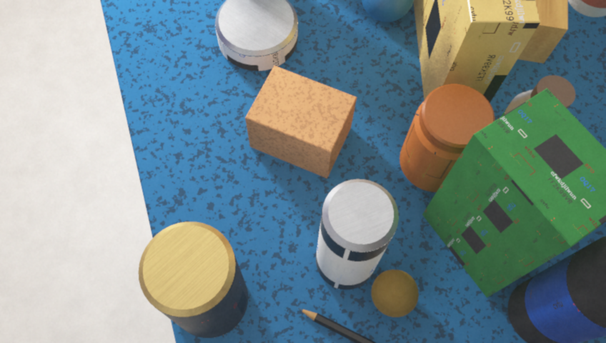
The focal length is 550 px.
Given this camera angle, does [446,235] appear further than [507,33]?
Yes

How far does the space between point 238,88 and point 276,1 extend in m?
0.100

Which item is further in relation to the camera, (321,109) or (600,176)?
(321,109)

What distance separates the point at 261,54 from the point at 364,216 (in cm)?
24.3

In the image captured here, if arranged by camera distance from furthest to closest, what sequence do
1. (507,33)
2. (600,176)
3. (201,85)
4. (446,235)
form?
1. (201,85)
2. (446,235)
3. (507,33)
4. (600,176)

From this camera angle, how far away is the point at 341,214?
379 mm

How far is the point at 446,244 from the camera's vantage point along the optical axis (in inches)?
19.93

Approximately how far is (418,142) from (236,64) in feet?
0.711

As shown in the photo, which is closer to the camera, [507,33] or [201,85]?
[507,33]

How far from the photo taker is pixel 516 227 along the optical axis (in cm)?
38.5

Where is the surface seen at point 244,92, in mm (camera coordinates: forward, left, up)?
(572, 60, 81)

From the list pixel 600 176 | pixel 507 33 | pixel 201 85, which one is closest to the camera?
pixel 600 176

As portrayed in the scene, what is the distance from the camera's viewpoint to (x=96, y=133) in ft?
4.218

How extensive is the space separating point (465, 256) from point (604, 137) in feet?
0.679

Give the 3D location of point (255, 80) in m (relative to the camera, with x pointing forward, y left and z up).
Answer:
(0.578, 0.050, 0.095)

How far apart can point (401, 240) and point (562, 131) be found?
0.610ft

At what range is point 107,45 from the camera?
1385mm

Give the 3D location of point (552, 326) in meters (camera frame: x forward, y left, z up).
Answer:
(0.418, -0.189, -0.117)

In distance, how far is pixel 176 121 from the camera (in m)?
0.558

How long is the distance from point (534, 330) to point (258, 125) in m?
0.287

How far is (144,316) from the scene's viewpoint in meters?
1.122

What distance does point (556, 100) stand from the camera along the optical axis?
0.381 metres

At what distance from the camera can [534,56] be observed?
58.4 centimetres
